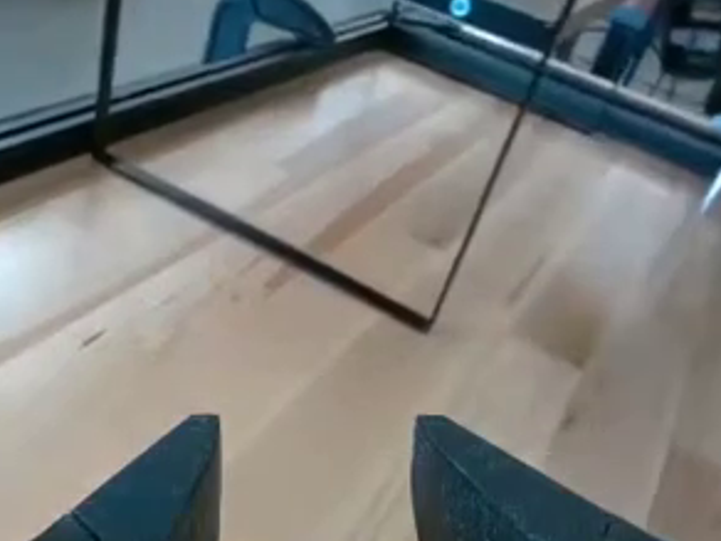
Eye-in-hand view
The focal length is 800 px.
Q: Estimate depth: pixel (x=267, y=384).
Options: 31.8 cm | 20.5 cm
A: 31.8 cm
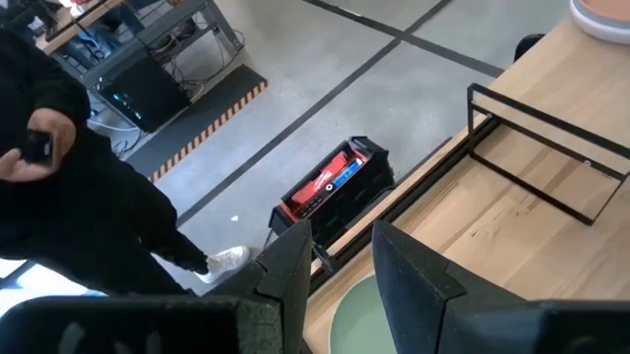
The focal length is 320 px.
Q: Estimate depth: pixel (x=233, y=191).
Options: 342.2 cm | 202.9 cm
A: 202.9 cm
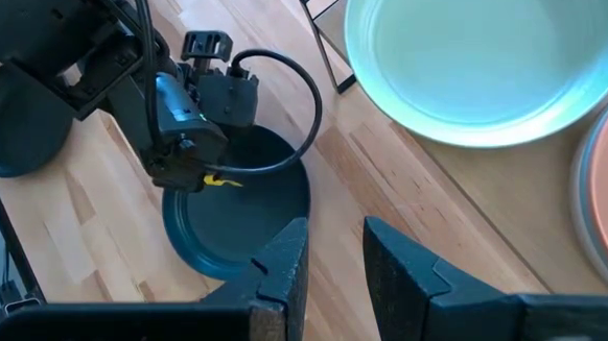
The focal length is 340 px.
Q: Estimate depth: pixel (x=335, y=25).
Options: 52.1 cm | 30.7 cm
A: 30.7 cm
